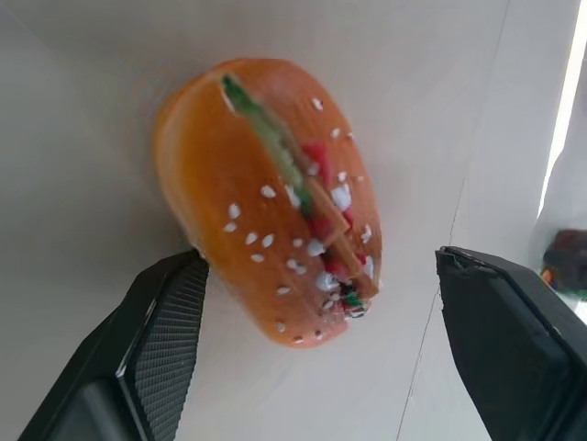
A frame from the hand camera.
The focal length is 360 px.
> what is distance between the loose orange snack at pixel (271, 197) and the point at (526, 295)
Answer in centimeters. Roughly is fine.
approximately 5 cm
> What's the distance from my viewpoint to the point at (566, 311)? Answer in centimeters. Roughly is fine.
approximately 6 cm
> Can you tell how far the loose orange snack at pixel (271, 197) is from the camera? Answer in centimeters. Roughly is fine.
approximately 7 cm
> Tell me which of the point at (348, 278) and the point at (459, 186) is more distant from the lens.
the point at (459, 186)
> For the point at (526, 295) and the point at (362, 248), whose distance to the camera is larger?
the point at (362, 248)
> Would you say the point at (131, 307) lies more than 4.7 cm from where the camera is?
yes
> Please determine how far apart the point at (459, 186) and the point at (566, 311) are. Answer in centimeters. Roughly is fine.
approximately 16 cm
